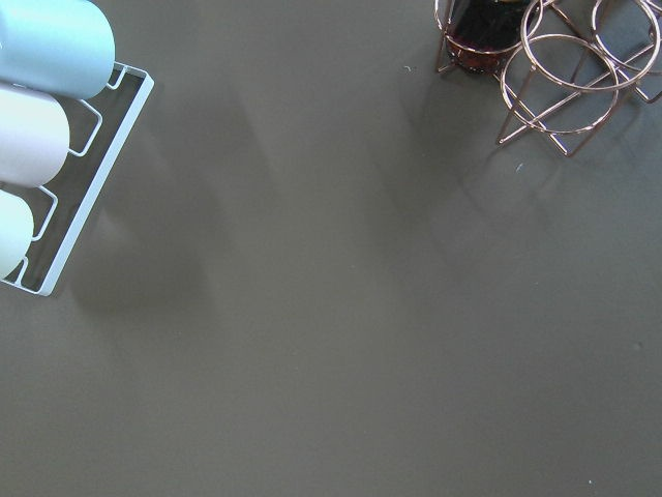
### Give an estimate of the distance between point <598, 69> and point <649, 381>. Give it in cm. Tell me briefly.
In the real scene, point <598, 69> and point <649, 381> are separated by 26.8 cm, point to point.

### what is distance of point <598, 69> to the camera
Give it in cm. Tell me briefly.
The estimated depth of point <598, 69> from the camera is 42.7 cm.

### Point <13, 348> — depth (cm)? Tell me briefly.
The distance between the lens and point <13, 348> is 41.7 cm.

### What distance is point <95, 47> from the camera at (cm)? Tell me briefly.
From where the picture was taken, point <95, 47> is about 36.3 cm away.

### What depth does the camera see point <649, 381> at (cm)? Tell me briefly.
Point <649, 381> is at a depth of 36.4 cm.

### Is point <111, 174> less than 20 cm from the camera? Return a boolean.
false

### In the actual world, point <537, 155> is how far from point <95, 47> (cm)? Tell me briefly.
Going straight from point <537, 155> to point <95, 47> covers 36.7 cm.

